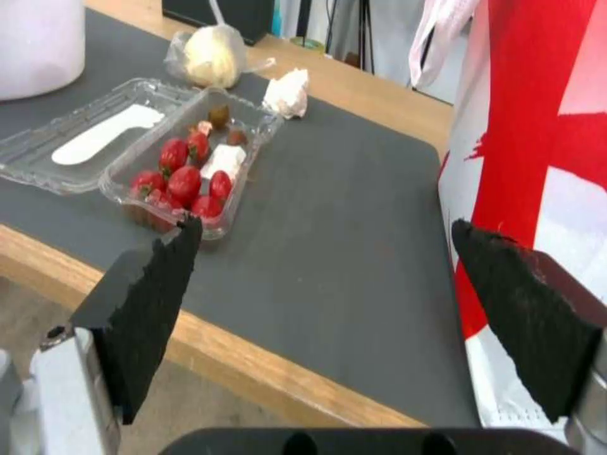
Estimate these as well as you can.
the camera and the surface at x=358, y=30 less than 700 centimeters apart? Yep
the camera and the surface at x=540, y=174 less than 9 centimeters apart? Nope
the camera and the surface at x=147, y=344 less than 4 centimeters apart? Nope
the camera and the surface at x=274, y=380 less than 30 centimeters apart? Yep
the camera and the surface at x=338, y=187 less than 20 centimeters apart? Nope
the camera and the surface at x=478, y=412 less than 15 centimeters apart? Nope
